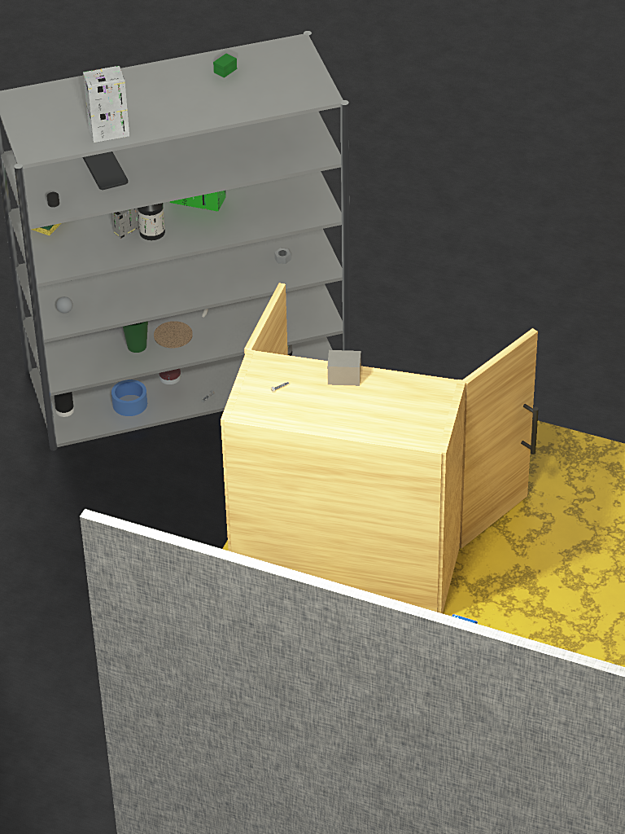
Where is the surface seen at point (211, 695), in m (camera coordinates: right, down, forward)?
(-0.185, 0.514, 4.474)

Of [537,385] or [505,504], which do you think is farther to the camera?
[537,385]

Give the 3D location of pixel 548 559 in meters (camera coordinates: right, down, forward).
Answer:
(0.485, 0.294, 5.004)

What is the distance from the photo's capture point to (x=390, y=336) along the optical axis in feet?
22.291

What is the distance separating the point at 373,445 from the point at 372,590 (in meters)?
0.408

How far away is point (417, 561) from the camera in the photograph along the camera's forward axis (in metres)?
4.784

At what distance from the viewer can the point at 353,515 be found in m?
4.735

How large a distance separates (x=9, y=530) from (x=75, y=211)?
2.840 feet

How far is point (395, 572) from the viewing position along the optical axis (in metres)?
4.819

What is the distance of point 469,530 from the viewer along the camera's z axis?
5017mm

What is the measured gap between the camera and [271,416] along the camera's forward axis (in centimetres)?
464.9

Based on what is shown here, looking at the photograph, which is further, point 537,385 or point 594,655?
point 537,385

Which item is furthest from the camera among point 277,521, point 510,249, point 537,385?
point 510,249

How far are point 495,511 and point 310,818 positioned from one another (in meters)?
0.818

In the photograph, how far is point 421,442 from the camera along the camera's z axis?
4590 millimetres

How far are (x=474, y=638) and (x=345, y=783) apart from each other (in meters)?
0.557

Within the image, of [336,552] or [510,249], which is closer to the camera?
[336,552]

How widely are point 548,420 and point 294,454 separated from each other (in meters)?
1.996

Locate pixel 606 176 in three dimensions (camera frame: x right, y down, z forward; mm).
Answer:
(885, -723, 7305)

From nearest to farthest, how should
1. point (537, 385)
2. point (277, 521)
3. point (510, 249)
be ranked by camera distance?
point (277, 521) → point (537, 385) → point (510, 249)

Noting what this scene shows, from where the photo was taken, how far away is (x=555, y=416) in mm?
6548

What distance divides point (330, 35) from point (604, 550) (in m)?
3.264

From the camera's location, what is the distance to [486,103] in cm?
758.1
